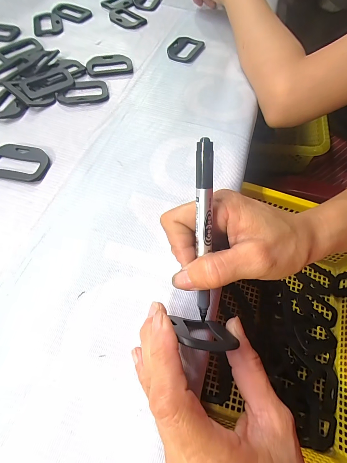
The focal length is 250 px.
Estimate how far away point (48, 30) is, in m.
0.378
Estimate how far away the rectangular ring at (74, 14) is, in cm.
39.9
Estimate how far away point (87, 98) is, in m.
0.306
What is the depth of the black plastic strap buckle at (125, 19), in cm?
40.0
